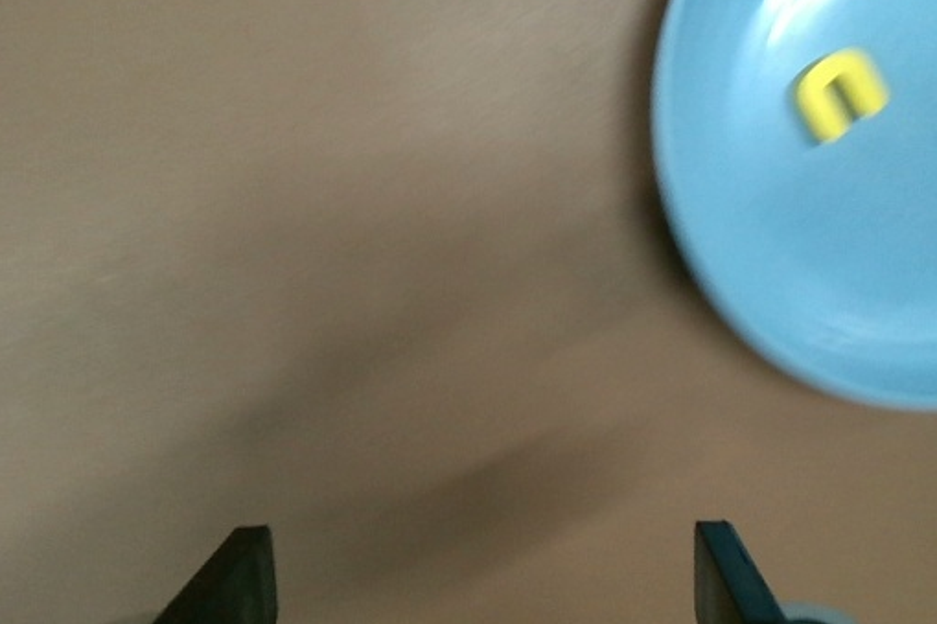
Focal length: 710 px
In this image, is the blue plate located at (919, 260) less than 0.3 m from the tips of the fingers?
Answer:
yes
